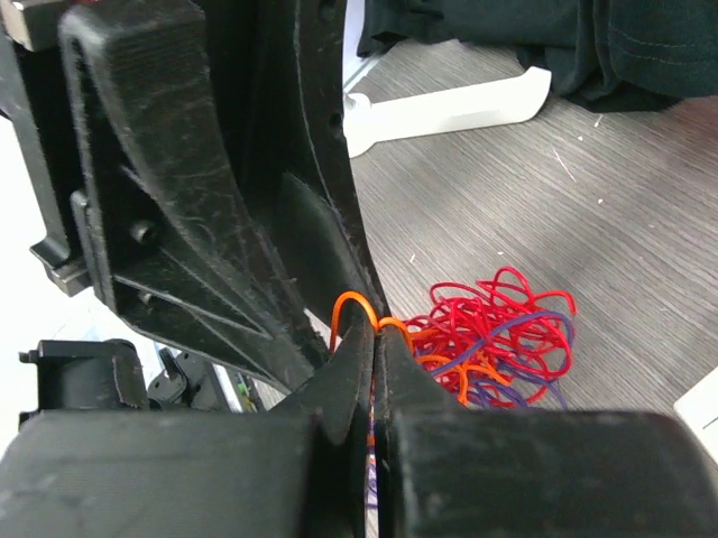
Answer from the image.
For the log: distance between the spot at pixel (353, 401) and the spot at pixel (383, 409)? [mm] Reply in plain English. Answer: A straight line from the spot at pixel (353, 401) to the spot at pixel (383, 409) would be 6 millimetres long.
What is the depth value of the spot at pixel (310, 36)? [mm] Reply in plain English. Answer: The spot at pixel (310, 36) is at a depth of 122 millimetres.
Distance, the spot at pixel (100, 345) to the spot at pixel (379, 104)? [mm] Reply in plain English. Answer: The real-world distance between the spot at pixel (100, 345) and the spot at pixel (379, 104) is approximately 297 millimetres.
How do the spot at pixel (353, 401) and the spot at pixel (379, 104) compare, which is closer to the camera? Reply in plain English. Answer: In this photo, of the spot at pixel (353, 401) and the spot at pixel (379, 104), the one closer to the camera is the spot at pixel (353, 401).
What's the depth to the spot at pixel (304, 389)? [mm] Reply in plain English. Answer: As far as I can tell, the spot at pixel (304, 389) is 92 millimetres from the camera.
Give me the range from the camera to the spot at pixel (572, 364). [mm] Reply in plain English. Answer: Relative to the camera, the spot at pixel (572, 364) sits at a depth of 280 millimetres.
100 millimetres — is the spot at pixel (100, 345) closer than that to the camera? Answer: no
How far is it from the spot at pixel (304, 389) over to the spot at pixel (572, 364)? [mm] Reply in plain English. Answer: From the spot at pixel (304, 389) to the spot at pixel (572, 364) it is 236 millimetres.
